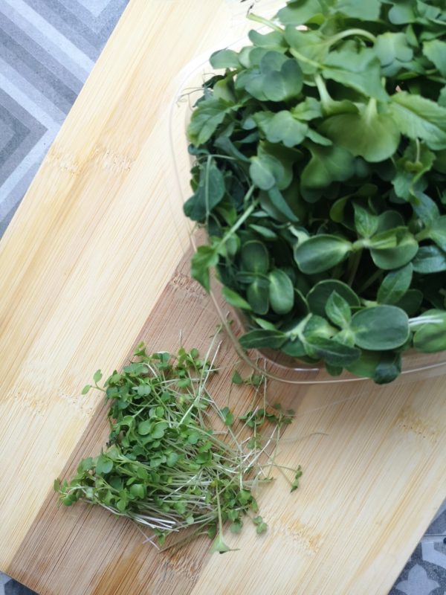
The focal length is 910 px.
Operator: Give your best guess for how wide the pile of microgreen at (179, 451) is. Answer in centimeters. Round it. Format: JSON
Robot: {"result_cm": 10}
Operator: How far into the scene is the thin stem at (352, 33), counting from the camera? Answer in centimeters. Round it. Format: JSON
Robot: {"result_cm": 35}
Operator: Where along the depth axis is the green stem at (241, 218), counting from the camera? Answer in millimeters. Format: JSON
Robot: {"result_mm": 356}
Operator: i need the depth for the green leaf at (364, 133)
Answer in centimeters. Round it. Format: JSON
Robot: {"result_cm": 34}
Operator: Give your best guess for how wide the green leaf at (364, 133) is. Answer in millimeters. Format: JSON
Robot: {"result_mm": 29}
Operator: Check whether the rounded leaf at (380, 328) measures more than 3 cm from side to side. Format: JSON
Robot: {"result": false}
